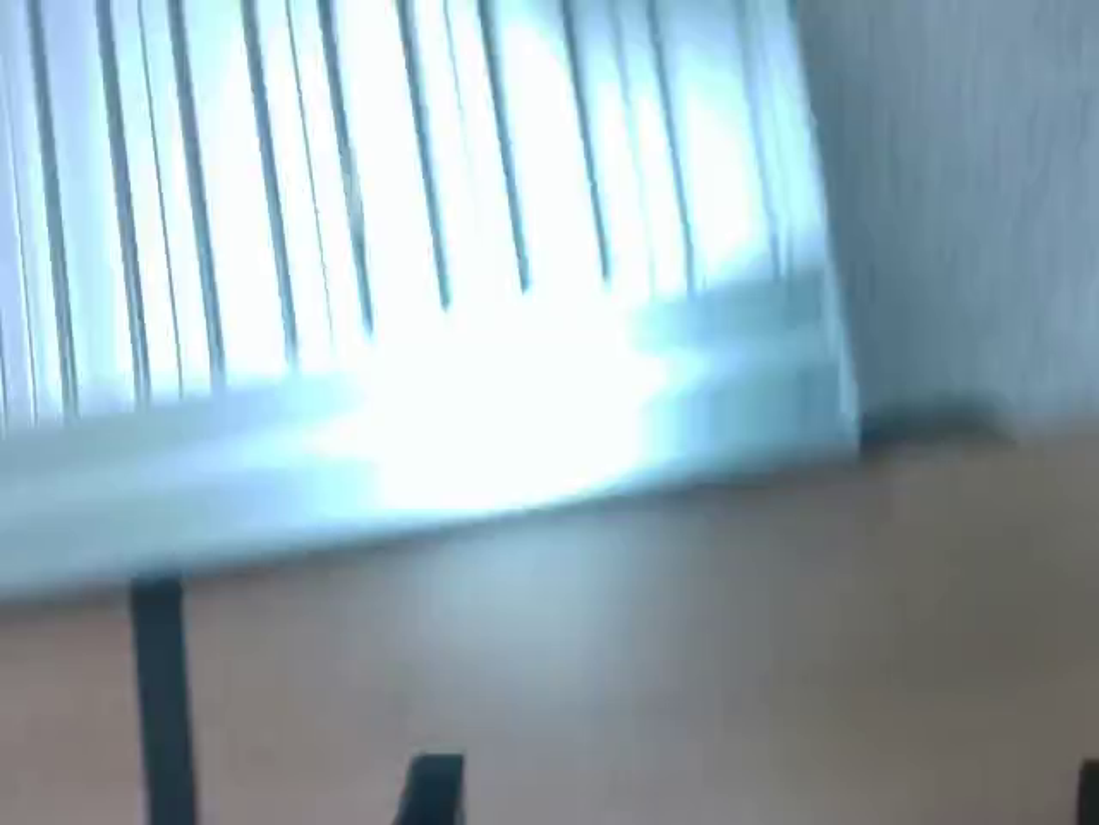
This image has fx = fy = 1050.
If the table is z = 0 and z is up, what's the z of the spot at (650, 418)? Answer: 2.3 inches
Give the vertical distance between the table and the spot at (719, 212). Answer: 2.2 inches
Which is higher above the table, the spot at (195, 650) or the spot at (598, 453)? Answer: the spot at (598, 453)
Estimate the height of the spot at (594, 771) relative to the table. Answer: 0.0 inches
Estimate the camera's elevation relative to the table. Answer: 16.5 inches
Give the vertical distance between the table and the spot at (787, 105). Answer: 2.3 inches
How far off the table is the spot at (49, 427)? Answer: 2.1 inches
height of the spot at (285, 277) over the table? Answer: 2.2 inches
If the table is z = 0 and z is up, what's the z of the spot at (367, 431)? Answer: 2.4 inches
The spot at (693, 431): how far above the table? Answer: 2.3 inches
